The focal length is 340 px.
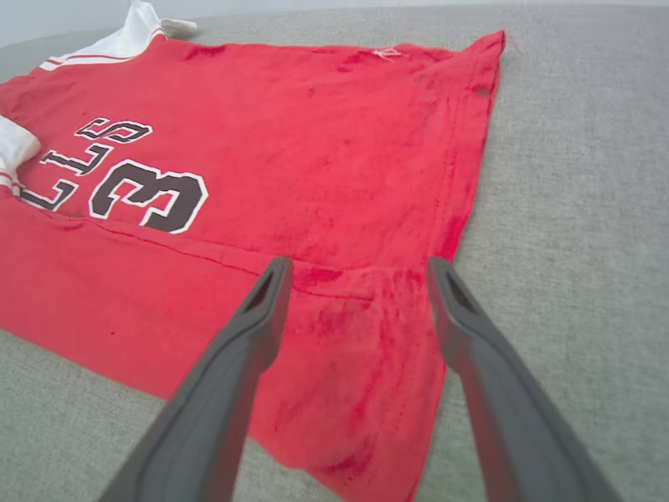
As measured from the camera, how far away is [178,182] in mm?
208

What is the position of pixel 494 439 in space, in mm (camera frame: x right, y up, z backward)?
(29, -35, -60)

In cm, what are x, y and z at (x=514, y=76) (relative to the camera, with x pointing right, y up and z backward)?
(11.3, 11.0, -20.3)

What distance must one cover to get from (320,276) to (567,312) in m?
0.103

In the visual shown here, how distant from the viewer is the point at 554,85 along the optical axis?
0.632ft

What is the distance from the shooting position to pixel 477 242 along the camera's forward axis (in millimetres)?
150

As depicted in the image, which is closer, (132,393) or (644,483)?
(644,483)

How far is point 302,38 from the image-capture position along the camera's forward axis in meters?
0.286

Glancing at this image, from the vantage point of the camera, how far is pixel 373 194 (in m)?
0.173

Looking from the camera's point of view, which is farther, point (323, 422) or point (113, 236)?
point (113, 236)

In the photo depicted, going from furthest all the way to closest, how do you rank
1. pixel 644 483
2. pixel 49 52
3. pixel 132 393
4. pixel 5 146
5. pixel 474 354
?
pixel 49 52 > pixel 5 146 > pixel 132 393 > pixel 644 483 > pixel 474 354

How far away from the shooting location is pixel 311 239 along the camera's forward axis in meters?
0.167

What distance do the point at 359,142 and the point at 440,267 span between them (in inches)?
4.65

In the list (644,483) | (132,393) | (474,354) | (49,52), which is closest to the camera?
(474,354)

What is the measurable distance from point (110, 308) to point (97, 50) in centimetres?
31.6

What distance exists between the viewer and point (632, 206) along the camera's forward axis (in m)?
0.144

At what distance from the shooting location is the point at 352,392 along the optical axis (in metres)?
0.131

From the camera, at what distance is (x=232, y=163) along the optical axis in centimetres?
20.6

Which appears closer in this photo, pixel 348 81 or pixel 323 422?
pixel 323 422

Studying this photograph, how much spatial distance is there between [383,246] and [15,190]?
0.255 m

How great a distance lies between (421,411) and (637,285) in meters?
0.102

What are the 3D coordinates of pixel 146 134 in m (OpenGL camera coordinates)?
(-0.131, 0.082, -0.243)

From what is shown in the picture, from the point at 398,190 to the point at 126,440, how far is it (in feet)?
0.544
